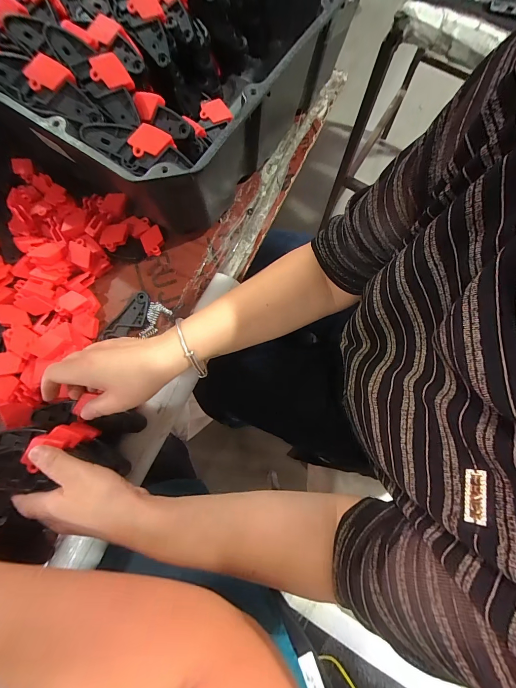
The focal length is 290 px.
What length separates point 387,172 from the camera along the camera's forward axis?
24.5cm

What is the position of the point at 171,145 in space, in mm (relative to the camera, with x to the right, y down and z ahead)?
(-90, -207, 306)

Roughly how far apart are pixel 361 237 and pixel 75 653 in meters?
0.35

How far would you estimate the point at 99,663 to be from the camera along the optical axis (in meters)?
0.17

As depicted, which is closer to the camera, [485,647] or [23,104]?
[485,647]

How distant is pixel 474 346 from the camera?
0.17 metres

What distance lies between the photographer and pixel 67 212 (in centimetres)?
39.4

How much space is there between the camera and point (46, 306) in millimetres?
372

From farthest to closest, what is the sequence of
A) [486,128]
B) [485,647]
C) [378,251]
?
[378,251] → [486,128] → [485,647]

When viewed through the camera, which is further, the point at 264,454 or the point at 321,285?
the point at 264,454

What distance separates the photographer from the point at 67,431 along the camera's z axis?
0.31 metres

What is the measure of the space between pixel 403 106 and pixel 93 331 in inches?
56.14

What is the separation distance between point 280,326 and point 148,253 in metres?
0.23

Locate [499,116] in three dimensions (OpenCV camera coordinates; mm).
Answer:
(131, -124, 160)

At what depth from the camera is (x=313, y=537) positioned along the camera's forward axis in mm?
264

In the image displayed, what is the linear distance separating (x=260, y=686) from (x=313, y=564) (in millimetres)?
98

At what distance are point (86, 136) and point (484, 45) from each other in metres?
0.67

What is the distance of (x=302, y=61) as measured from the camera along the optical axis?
33.8 cm

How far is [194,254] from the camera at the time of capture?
0.42 m

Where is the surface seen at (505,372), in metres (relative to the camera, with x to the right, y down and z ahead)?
(0.135, 0.015, 0.160)

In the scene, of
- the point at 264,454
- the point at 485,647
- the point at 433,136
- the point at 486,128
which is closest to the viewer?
the point at 485,647

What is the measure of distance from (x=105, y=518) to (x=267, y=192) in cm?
44.0

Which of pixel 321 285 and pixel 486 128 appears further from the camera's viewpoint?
pixel 321 285
